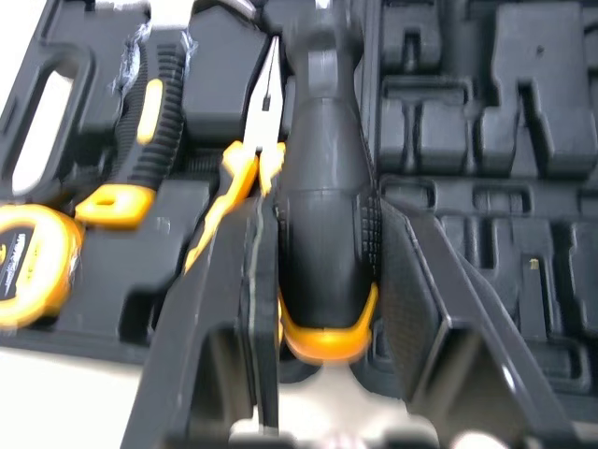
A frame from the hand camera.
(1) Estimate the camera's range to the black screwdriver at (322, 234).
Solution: 3.1 in
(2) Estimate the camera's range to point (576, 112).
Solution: 6.0 in
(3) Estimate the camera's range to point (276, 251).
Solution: 2.7 in
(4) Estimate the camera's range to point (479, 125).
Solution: 6.2 in
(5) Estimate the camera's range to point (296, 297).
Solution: 3.2 in
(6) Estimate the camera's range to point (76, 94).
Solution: 7.1 in
